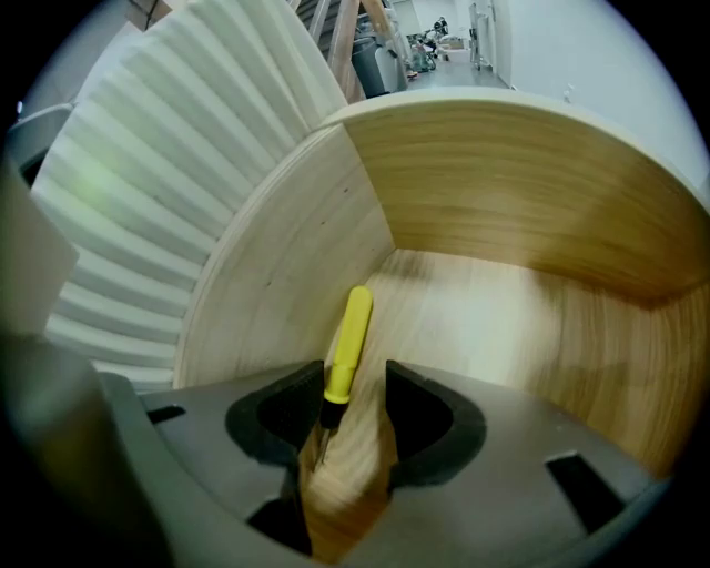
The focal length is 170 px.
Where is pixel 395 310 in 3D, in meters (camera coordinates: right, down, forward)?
(0.027, 0.019, 0.119)

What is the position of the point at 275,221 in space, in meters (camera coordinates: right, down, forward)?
(-0.034, -0.026, 0.063)

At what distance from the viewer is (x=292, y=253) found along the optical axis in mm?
77

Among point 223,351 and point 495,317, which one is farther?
point 495,317

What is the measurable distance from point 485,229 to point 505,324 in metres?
0.061

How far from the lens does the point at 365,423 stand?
0.094 metres

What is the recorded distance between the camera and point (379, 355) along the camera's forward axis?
4.34 inches

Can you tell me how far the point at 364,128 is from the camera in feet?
0.165

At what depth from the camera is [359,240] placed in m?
0.106

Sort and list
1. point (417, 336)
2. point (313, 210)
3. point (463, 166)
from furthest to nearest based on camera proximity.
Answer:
point (417, 336) → point (313, 210) → point (463, 166)

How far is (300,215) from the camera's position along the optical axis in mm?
69

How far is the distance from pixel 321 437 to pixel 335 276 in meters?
0.134

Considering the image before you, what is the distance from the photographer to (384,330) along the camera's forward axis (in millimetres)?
117

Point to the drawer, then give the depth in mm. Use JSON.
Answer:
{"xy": [499, 188], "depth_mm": 52}

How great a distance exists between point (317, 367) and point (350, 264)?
69mm

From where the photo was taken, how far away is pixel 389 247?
133mm

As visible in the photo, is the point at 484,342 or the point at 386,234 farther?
the point at 386,234

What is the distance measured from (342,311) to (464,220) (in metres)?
0.105
